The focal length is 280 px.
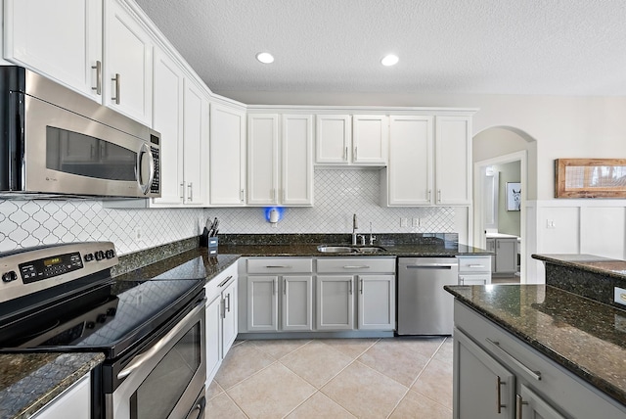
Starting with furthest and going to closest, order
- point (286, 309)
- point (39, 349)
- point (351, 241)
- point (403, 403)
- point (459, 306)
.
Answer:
1. point (351, 241)
2. point (286, 309)
3. point (403, 403)
4. point (459, 306)
5. point (39, 349)

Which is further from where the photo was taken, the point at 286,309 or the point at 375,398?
the point at 286,309

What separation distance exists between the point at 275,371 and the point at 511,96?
406 cm

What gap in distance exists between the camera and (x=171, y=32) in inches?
87.3

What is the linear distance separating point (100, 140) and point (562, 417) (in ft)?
6.31

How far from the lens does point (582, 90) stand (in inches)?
130

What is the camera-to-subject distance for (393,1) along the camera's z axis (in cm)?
187

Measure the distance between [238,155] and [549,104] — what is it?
385 cm

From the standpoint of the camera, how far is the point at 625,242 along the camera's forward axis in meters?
3.45

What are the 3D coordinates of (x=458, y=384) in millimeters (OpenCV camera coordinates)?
(738, 887, 1401)

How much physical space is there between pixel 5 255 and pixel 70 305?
1.03ft

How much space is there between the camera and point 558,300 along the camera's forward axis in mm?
1305

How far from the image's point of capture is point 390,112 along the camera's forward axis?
3.04 m

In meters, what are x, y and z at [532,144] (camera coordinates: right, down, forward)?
(2.80, -0.83, 3.52)

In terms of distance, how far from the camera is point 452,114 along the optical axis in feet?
9.98

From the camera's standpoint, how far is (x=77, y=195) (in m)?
1.09

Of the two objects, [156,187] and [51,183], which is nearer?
[51,183]

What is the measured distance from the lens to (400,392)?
202cm

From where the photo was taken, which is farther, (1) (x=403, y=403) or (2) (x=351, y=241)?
(2) (x=351, y=241)

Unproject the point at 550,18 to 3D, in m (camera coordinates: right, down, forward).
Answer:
(1.76, -1.42, 2.05)

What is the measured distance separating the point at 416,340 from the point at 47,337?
2.80 metres

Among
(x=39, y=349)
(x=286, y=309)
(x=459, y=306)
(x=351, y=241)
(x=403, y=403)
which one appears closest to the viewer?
(x=39, y=349)

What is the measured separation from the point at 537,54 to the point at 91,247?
3.80 meters
